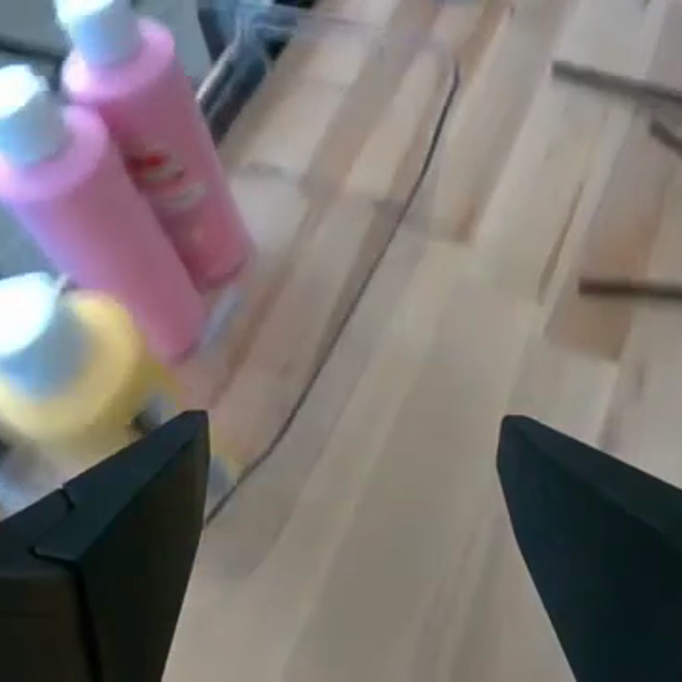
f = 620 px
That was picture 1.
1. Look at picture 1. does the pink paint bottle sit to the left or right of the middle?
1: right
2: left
2
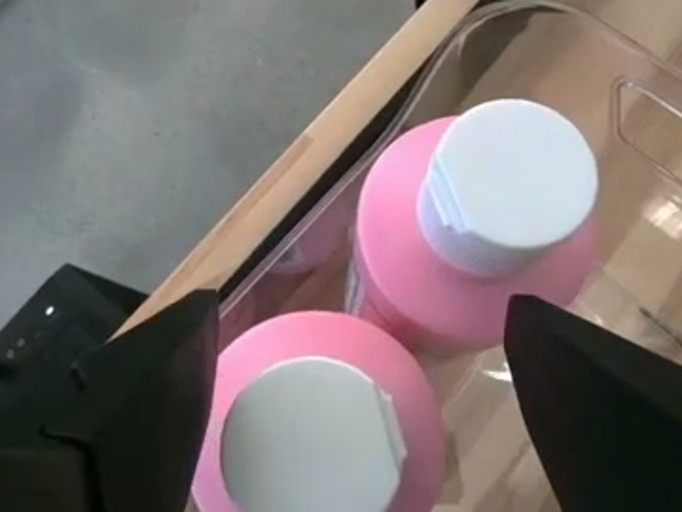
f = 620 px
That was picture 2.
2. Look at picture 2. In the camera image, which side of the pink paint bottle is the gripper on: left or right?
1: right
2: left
2
